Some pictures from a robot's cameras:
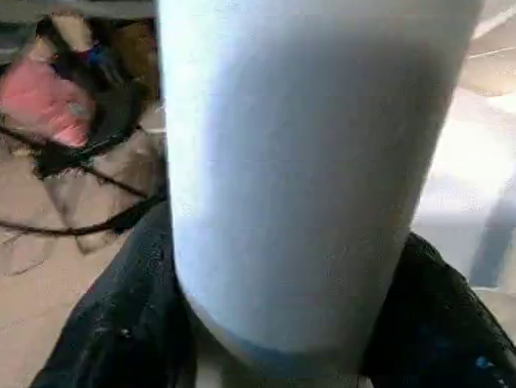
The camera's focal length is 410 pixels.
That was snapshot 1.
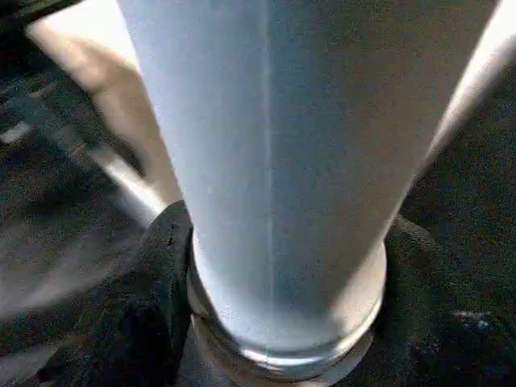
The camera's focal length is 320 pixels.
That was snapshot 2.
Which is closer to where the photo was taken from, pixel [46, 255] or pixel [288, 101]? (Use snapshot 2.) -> It's pixel [288, 101].
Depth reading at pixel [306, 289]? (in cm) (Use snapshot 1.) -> 6.0cm from the camera.
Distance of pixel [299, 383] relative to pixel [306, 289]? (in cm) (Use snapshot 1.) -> 2.1cm or so.
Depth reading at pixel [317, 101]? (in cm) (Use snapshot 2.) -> The depth is 4.0cm.
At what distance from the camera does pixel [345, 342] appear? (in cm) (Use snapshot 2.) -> Depth: 7.6cm.
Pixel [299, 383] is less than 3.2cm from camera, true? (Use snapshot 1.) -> nope
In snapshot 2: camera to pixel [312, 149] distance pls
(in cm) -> Depth: 4.4cm.
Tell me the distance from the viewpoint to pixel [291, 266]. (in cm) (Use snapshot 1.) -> Somewhere near 5.8cm.
